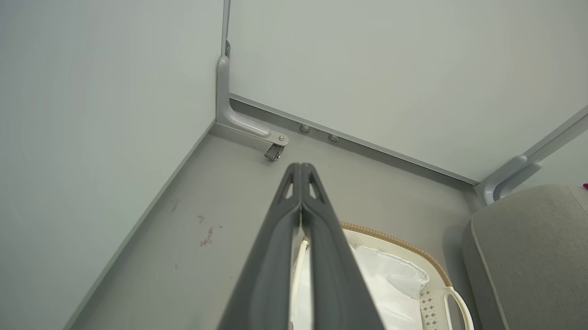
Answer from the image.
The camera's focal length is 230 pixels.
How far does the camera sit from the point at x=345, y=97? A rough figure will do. ~64 centimeters
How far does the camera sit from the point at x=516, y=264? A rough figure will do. ~43 centimeters
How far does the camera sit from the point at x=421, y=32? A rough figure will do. ~50 centimeters
